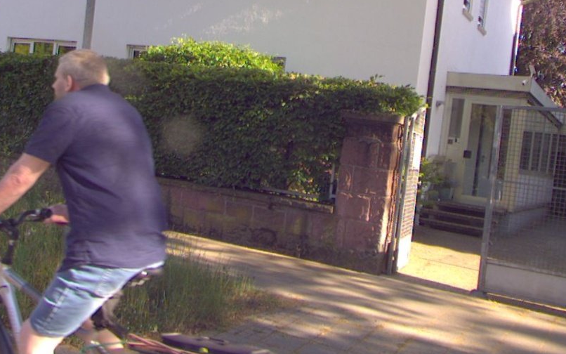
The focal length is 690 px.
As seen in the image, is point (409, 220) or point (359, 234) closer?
point (359, 234)

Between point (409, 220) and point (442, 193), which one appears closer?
point (409, 220)

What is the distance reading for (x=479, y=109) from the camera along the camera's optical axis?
16.4 m

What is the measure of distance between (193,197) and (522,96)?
12785 mm

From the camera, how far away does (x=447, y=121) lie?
582 inches

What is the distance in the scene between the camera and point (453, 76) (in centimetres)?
1468

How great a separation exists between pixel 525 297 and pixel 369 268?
1672mm

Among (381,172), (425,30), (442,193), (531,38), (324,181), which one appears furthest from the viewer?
(531,38)

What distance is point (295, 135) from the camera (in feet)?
27.3

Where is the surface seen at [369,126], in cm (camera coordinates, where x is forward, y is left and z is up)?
(802, -100, 57)

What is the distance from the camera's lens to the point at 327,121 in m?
8.24

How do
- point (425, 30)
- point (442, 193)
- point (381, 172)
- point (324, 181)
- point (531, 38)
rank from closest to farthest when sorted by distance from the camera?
point (381, 172), point (324, 181), point (425, 30), point (442, 193), point (531, 38)

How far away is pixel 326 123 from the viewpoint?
8.23 m

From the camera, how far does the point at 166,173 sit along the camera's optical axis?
7.95 feet

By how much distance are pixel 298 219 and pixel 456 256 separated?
3185 mm

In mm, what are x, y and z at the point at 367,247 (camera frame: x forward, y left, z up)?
(8027, -968, -773)

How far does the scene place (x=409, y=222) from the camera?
875 centimetres

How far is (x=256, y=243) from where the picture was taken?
861 cm

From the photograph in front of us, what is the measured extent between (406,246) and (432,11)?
237 inches

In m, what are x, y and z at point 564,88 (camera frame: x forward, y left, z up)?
(43.78, -17.66, 5.39)

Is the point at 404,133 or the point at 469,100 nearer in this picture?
the point at 404,133

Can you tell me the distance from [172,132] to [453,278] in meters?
6.66

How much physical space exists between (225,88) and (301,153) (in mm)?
1342
